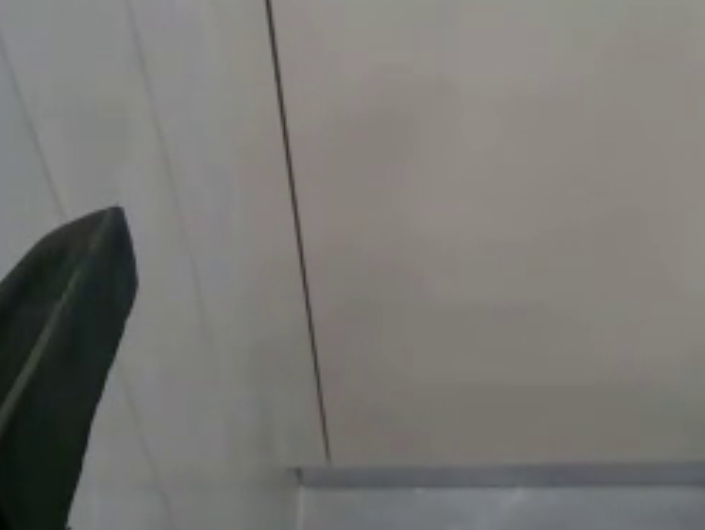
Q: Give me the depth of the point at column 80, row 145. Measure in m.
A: approximately 0.324 meters
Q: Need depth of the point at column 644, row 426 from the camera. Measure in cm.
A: approximately 74.5 centimeters
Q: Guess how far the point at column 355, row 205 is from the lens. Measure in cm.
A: approximately 60.5 centimeters
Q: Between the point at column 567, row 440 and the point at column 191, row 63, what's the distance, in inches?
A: approximately 18.1 inches
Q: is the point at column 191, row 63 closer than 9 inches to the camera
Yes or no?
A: no
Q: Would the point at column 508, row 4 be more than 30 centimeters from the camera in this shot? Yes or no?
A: yes
